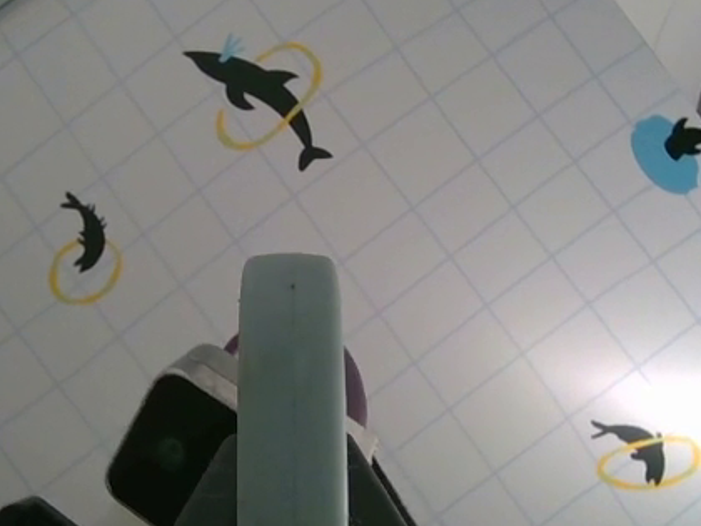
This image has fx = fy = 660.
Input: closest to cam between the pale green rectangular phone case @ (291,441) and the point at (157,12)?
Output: Pretty sure it's the pale green rectangular phone case @ (291,441).
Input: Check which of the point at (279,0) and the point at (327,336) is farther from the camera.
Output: The point at (279,0).
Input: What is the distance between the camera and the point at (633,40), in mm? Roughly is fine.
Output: The camera is 753 millimeters from the point at (633,40).
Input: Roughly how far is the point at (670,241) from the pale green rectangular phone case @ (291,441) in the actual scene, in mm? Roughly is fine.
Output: That's roughly 773 millimeters.
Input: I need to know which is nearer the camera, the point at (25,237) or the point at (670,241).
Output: The closer one is the point at (25,237).
